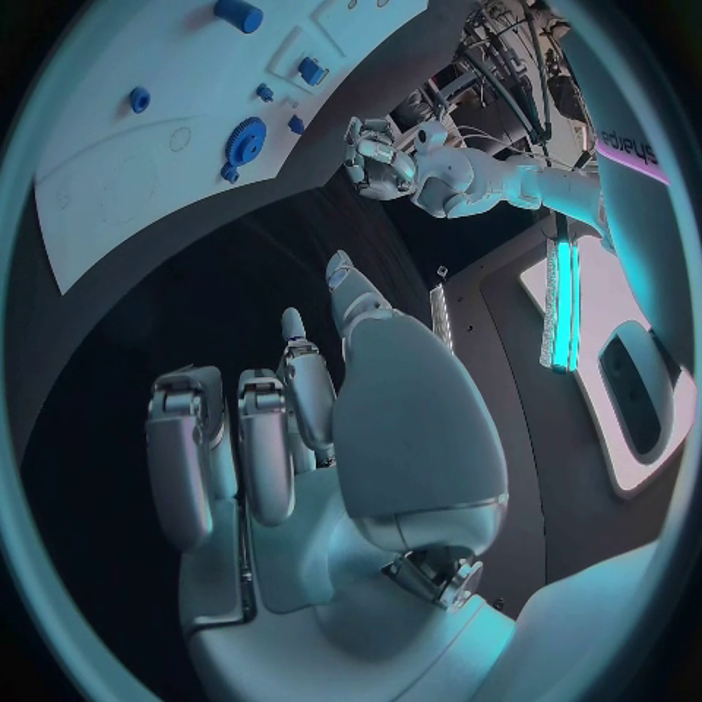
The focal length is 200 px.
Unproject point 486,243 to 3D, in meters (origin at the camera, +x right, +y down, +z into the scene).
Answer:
(1.767, -1.069, 1.962)

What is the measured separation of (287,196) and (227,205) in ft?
0.897

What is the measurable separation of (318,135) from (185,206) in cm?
31.3

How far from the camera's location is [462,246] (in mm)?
2098

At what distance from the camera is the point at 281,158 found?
1.006 feet

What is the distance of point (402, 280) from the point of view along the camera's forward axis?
72.74 inches

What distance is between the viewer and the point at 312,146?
371 millimetres

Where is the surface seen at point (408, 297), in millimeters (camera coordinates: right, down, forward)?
(615, -407, 1827)

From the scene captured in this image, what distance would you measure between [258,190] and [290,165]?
92 mm

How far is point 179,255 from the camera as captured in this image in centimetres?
26.2

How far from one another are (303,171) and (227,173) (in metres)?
0.326

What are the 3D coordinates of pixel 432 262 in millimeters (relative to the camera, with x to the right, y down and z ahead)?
(1140, -920, 2346)

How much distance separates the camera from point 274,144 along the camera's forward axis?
252 millimetres

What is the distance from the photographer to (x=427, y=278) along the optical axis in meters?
2.470

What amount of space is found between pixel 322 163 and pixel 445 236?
2.210 m

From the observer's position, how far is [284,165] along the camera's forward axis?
0.355 meters

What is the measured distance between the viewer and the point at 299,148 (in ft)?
1.103
